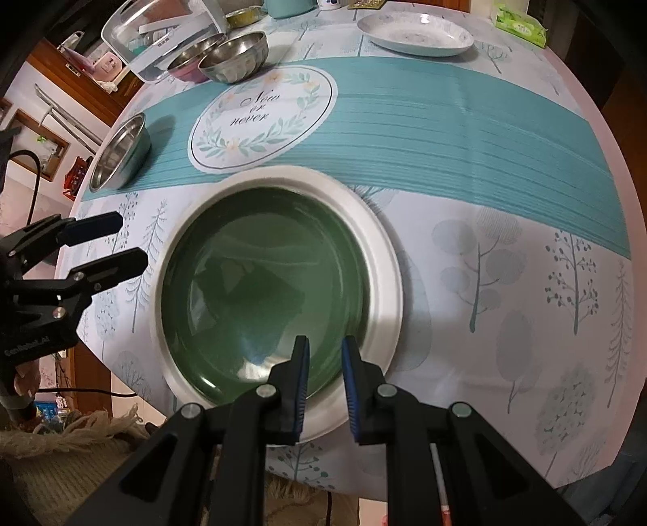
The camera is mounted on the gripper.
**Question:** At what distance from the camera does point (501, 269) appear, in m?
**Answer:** Close to 0.154 meters.

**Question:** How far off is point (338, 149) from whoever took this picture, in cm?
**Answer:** It's 20.3 centimeters away.

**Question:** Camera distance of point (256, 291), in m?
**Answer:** Depth: 0.184 meters.

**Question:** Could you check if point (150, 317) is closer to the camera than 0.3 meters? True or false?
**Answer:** true

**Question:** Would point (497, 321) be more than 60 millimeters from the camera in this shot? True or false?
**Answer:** true

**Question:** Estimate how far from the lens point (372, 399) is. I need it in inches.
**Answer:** Approximately 3.0 inches.

